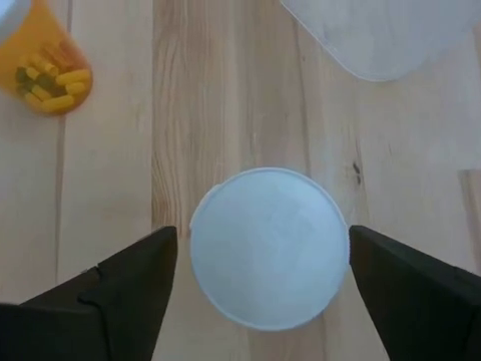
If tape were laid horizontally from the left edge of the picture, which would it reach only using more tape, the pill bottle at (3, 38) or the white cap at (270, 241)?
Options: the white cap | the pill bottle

the white cap

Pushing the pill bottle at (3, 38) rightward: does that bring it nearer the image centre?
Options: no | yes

yes

